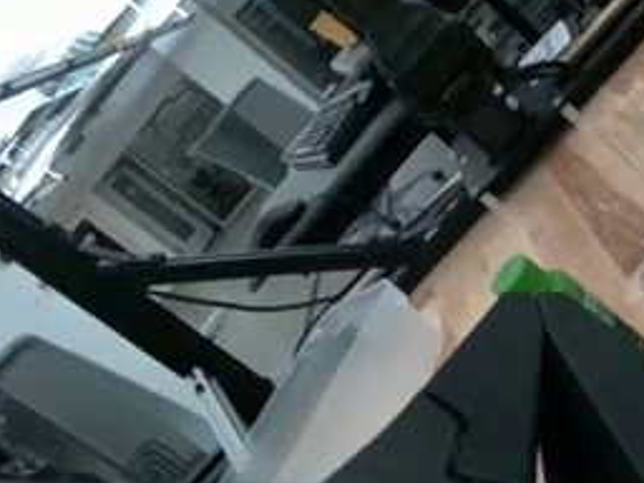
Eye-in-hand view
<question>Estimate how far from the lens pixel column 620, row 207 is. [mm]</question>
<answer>Approximately 519 mm.</answer>
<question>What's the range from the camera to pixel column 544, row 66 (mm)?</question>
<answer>Approximately 756 mm.</answer>
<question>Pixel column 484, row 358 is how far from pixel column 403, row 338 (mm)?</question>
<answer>Approximately 537 mm.</answer>
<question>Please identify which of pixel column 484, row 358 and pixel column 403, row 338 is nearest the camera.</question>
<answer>Pixel column 484, row 358.</answer>
